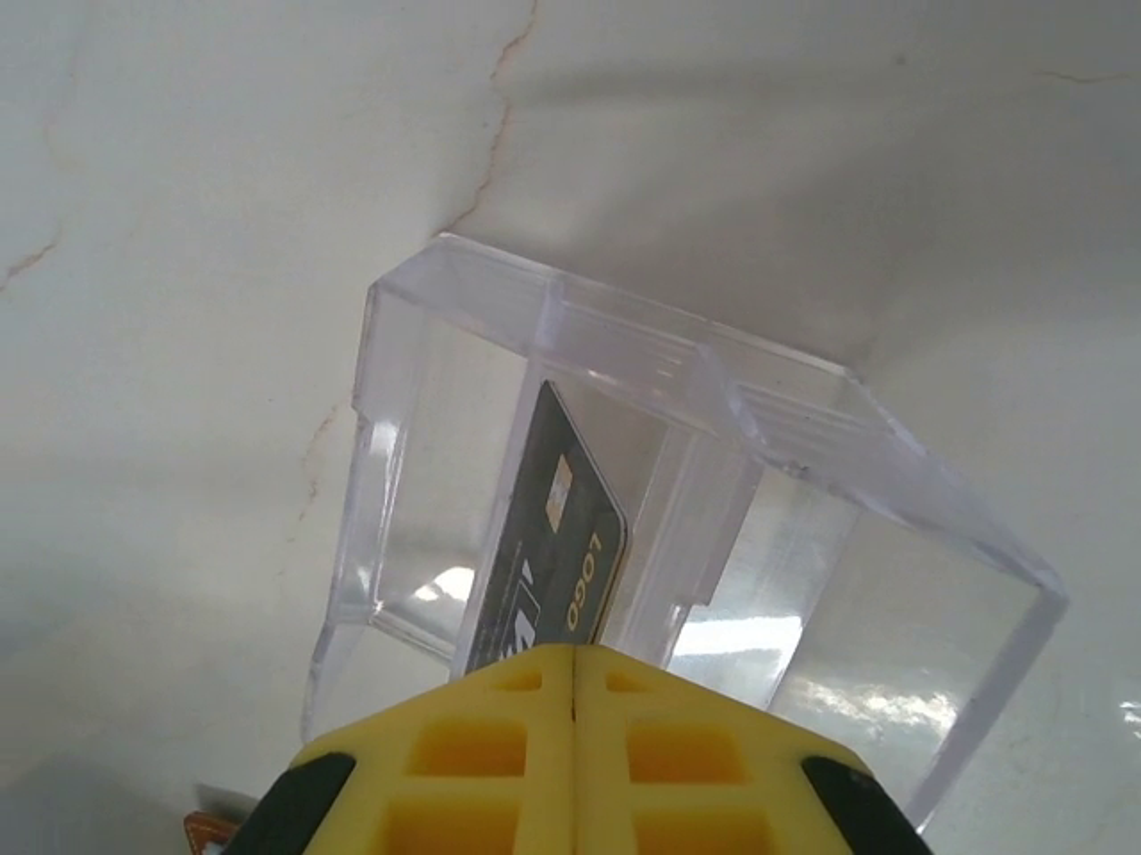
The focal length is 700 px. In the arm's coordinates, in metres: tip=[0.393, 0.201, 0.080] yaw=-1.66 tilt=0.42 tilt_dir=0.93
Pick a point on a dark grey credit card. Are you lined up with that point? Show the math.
Dark grey credit card: pixel (562, 535)
Spot straight below the gripper: (670, 529)
Offset right in the image ≈ -0.015 m
Offset up in the image ≈ 0.007 m
Image right, in the arm's axes = (cos(yaw), sin(yaw)) = (cos(-1.66), sin(-1.66)) = (-0.089, -0.996)
Image up, in the arm's axes = (-sin(yaw), cos(yaw)) = (0.996, -0.089)
Move = offset right × image right + offset up × image up = -0.015 × (-0.089, -0.996) + 0.007 × (0.996, -0.089) = (0.008, 0.014) m
Target = tip + move = (0.393, 0.201) + (0.008, 0.014) = (0.401, 0.215) m
Distance to move = √(0.008² + 0.014²) = 0.016 m
Lined up (within 0.02 m)? 0.016 < 0.02, so yes
